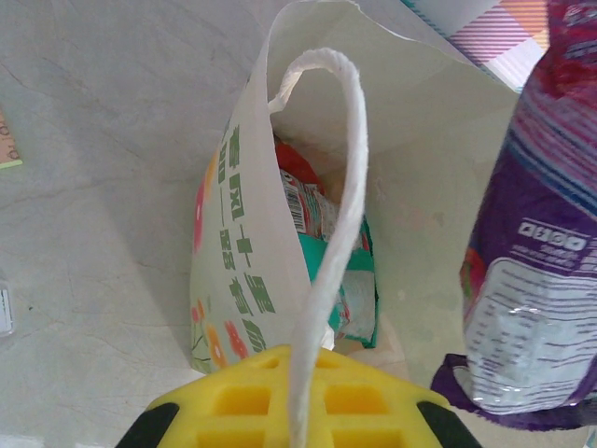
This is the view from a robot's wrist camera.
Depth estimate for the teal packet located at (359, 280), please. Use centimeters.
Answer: 30.7 centimetres.
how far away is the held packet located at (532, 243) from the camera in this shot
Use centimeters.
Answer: 10.2 centimetres.
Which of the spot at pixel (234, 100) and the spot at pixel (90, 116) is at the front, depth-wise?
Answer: The spot at pixel (90, 116).
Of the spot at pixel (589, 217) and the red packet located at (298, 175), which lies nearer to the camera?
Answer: The spot at pixel (589, 217).
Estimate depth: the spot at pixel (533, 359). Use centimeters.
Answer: 11.0 centimetres.
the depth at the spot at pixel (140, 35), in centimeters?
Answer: 35.7 centimetres.
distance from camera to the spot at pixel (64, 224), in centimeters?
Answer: 30.7 centimetres.
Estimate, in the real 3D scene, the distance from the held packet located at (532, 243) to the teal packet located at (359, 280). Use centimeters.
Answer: 20.9 centimetres.
